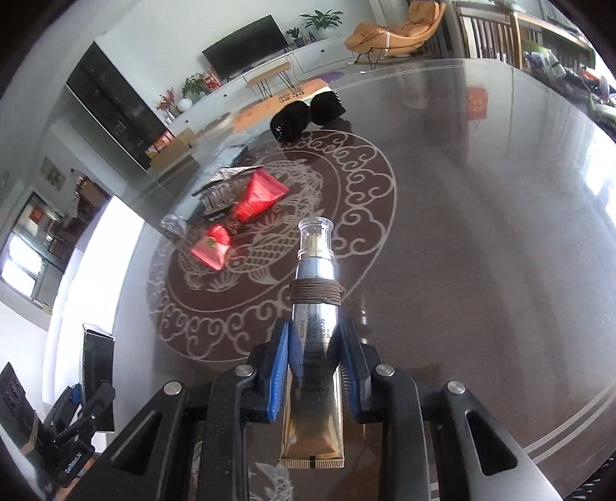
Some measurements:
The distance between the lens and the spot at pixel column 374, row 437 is 4.6 inches.
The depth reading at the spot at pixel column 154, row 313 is 10.3 inches.
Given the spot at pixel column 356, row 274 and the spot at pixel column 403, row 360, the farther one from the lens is the spot at pixel column 356, row 274.
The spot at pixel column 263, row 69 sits 75.1 inches from the camera.
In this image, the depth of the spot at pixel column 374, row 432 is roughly 4.7 inches.
